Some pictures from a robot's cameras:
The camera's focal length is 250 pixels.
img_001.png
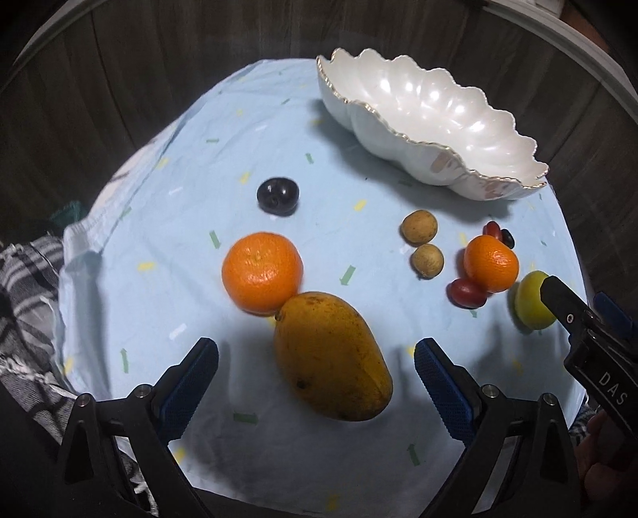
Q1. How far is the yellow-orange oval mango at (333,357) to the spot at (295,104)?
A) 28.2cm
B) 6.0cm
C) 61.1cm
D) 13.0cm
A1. A

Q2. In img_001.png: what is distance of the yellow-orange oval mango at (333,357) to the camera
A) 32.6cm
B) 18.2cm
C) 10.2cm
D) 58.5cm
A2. C

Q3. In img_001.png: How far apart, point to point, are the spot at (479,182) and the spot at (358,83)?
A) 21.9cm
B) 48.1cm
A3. A

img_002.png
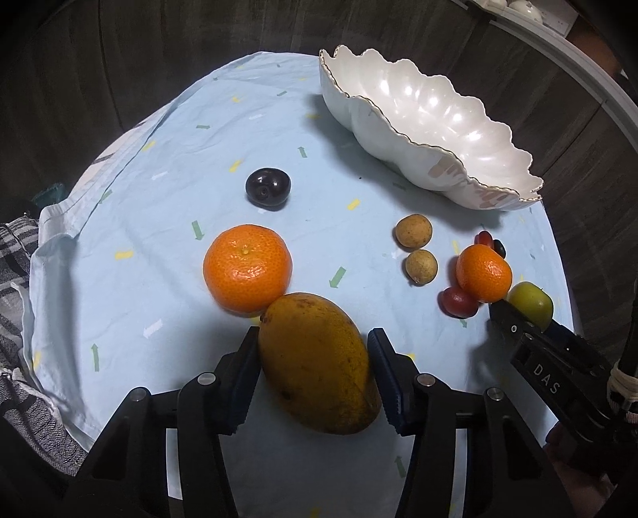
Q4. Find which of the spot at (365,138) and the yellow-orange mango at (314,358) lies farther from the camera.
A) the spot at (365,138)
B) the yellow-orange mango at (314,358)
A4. A

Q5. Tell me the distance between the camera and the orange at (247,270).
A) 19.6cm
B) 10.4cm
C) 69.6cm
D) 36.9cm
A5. B

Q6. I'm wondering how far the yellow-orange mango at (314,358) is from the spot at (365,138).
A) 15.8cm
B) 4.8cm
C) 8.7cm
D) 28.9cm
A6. A

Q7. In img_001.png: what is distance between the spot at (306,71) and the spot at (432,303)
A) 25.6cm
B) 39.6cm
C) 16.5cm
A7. B

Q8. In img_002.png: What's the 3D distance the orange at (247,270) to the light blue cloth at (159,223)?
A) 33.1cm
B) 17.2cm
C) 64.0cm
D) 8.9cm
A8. D

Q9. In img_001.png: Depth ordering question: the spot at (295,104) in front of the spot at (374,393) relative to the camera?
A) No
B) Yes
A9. A

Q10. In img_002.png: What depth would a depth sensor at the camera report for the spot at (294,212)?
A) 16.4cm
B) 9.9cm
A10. A

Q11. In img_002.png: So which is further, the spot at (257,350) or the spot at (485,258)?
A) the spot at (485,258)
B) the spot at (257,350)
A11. A

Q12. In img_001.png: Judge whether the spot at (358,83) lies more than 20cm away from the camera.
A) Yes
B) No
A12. A

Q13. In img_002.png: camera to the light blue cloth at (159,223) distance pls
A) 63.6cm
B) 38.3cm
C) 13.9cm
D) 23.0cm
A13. C

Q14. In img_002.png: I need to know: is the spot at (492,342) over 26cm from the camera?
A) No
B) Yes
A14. A

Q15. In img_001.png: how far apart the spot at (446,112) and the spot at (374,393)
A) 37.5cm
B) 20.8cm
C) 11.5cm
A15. A

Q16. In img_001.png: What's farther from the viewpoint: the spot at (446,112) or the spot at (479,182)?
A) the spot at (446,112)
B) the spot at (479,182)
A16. A

